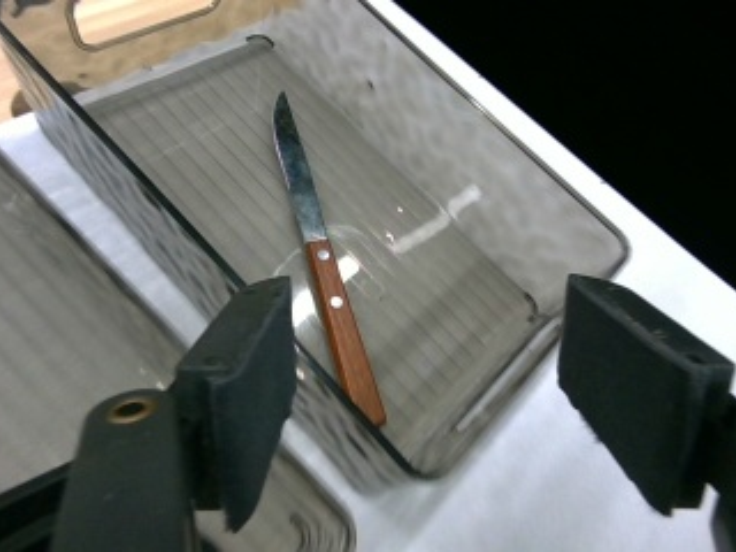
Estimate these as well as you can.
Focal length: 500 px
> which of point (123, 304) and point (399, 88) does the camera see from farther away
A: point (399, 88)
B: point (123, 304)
A
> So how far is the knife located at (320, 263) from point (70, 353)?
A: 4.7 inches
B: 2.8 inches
A
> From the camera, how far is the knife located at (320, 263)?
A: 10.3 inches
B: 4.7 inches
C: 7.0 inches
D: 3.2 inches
A
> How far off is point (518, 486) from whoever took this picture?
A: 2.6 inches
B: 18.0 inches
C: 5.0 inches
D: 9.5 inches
D
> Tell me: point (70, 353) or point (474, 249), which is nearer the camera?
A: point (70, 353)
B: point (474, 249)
A
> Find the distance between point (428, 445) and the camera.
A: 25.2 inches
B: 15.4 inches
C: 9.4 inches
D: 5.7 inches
C
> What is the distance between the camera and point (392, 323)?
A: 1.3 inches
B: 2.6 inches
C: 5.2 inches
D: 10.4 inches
D
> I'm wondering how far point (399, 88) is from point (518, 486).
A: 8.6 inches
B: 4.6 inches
A
